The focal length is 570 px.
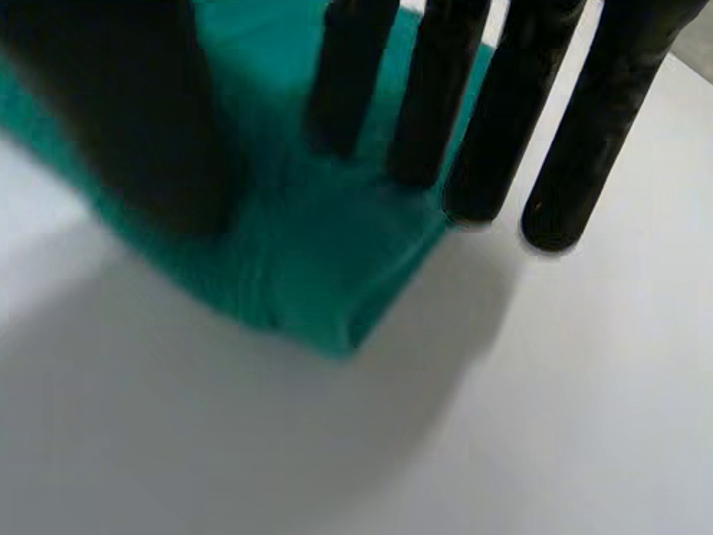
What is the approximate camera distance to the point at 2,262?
0.379 ft

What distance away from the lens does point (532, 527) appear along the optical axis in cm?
13.8

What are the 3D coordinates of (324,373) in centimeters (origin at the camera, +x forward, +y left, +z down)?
(13.4, 0.8, 2.5)

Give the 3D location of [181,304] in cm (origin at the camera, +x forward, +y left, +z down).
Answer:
(12.7, 3.9, 0.8)

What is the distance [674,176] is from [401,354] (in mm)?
253

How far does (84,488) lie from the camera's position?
0.102 metres

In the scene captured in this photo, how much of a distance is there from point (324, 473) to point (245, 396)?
2.3 cm

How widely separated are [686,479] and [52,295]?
181mm

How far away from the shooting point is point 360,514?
0.120 metres

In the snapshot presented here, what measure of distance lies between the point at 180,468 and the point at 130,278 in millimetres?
42

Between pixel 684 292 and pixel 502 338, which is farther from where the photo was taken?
pixel 684 292

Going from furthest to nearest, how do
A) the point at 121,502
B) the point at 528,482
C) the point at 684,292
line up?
the point at 684,292 > the point at 528,482 > the point at 121,502

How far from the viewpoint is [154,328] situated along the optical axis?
0.122 metres

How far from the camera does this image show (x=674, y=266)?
248 millimetres

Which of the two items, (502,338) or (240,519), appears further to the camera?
(502,338)

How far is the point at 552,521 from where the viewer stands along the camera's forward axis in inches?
5.56

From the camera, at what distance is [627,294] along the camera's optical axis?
21.6 cm
